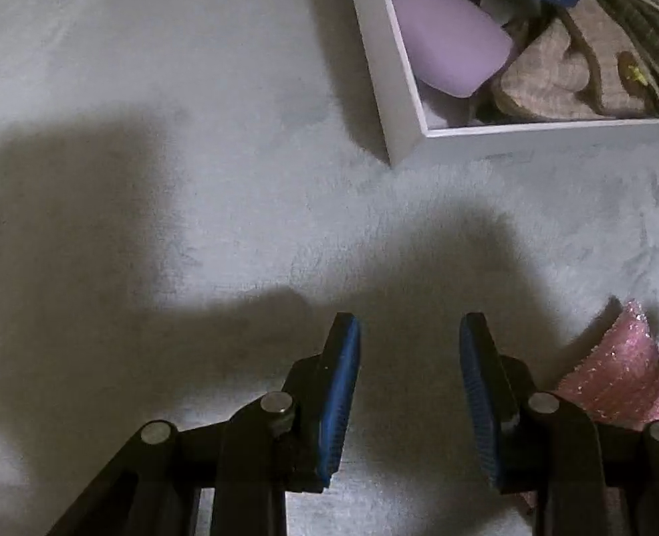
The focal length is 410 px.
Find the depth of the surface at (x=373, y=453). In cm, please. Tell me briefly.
The surface at (x=373, y=453) sits about 14.5 cm away.
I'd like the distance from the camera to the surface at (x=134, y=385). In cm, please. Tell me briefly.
Maybe 14.2 cm.
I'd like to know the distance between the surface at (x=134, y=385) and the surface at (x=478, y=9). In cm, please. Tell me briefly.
That's roughly 22.0 cm.
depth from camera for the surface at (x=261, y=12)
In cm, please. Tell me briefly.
The surface at (x=261, y=12) sits about 17.8 cm away.
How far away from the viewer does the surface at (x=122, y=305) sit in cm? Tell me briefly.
14.7 cm.
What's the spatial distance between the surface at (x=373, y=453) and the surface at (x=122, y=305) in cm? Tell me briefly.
Roughly 11.1 cm.
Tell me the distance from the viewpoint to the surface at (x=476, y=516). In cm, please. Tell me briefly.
It's 14.2 cm away.
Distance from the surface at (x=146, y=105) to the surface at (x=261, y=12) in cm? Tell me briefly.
It comes to 7.5 cm.
